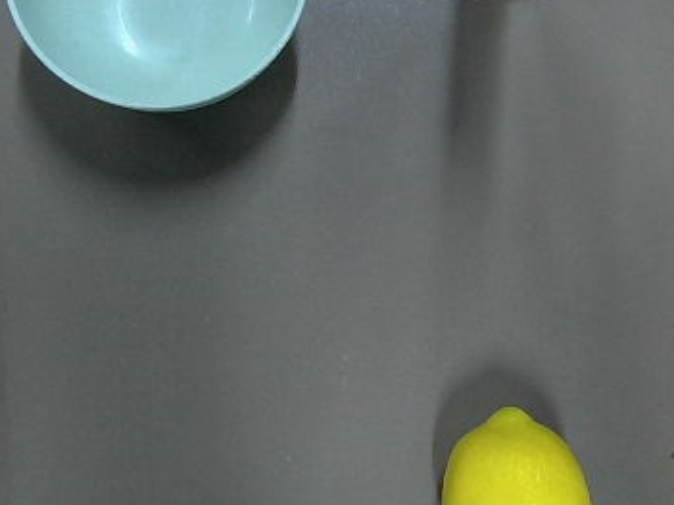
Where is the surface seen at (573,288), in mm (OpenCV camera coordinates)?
(116, 18, 437)

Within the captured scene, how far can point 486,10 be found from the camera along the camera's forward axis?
450mm

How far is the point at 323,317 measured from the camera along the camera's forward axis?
1.413ft

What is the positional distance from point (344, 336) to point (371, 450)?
0.182ft

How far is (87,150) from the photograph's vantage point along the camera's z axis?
1.425 feet

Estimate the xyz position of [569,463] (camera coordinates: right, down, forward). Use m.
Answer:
(0.099, 0.090, 0.379)

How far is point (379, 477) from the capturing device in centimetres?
42.4

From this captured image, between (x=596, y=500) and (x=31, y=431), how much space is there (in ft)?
0.888

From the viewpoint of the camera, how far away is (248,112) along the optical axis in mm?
440

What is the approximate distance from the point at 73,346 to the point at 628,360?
0.881ft

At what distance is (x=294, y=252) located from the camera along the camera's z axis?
17.07 inches

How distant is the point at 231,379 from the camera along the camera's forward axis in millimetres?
426

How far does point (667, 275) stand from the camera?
0.440 m

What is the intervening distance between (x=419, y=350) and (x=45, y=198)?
196mm

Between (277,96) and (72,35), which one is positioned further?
(277,96)

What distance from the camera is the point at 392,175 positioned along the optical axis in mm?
439

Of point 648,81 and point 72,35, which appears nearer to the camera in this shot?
point 72,35

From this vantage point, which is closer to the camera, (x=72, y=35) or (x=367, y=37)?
(x=72, y=35)

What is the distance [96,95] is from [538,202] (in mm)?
216

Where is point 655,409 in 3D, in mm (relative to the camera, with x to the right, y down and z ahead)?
(155, 77, 433)

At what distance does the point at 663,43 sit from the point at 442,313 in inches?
7.07
